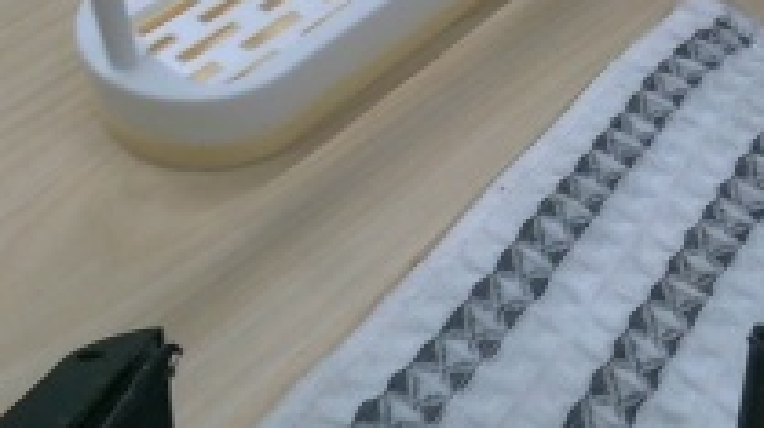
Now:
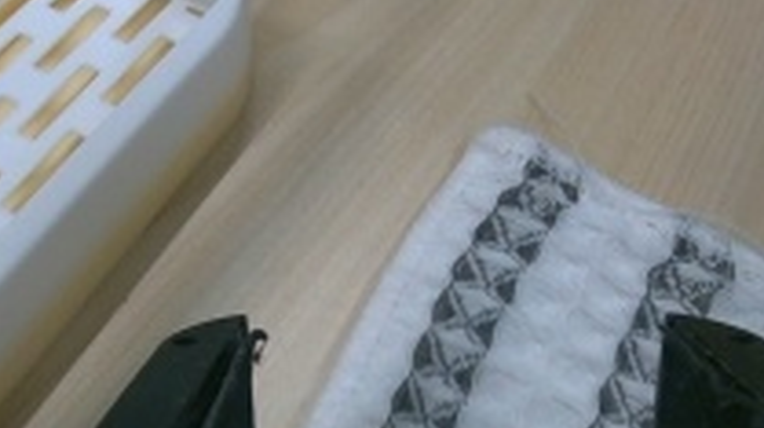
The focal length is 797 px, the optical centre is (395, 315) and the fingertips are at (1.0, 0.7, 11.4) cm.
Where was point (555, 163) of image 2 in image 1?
[737, 22]
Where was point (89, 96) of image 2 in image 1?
out of view
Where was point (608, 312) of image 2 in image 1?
[763, 105]
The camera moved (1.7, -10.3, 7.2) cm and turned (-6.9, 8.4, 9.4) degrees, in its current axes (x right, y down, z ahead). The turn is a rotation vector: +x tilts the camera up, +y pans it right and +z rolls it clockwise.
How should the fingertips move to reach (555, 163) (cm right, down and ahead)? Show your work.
Match in image 1: (737, 22)
Lens distortion: small
Corrected for the turn = (737, 22) rotated by (6.9, -8.4, -9.4) degrees = (562, -119)
Disparity in y = -119 - 163 = -282 px
Pixels from centre = -119 - 315 = -434 px
Depth = (focal length · move down - pixels from centre · move ahead) / disparity = (797 · (-10.3) - (-434) · 7.2) / (-282) = (-8209.1 - (-3124.8)) / (-282) = -5084.3 / (-282) = 18.0 cm
Right of the camera = (x - centre x) · depth / focal length = (555 - 395) · 18.0 / 797 = 3.6 cm
Down from the camera = (y - centre y) · depth / focal length = (163 - 315) · 18.0 / 797 = -3.4 cm
Offset = (right, down, depth) - fingertips = (3.6, -3.4, 18.0) - (1.0, 0.7, 11.4) = (2.6, -4.1, 6.6) cm
If I closed now, would that point be between the fingertips? no
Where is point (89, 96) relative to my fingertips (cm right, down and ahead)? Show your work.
Match in image 1: out of view, so can't triangulate
Depth by eye ≈ 16.5 cm
Right of the camera = (x - centre x) · depth / focal length = (89 - 395) · 16.5 / 797 = -6.3 cm
Down from the camera = (y - centre y) · depth / focal length = (96 - 315) · 16.5 / 797 = -4.5 cm
Offset = (right, down, depth) - fingertips = (-6.3, -4.5, 16.5) - (1.0, 0.7, 11.4) = (-7.3, -5.2, 5.1) cm
If I closed now, would that point be between the fingertips? no
